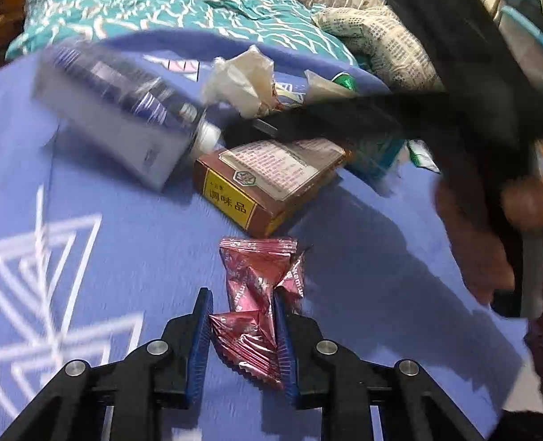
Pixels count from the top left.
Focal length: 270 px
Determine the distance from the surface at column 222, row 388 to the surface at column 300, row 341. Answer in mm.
About 51 mm.
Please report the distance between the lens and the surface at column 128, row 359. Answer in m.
About 0.066 m.
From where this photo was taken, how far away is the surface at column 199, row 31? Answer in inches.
About 13.7 in.
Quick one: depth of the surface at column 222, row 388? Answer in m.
About 0.105 m.
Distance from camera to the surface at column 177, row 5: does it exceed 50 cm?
Yes.
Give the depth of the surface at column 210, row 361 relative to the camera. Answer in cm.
About 11.1 cm.
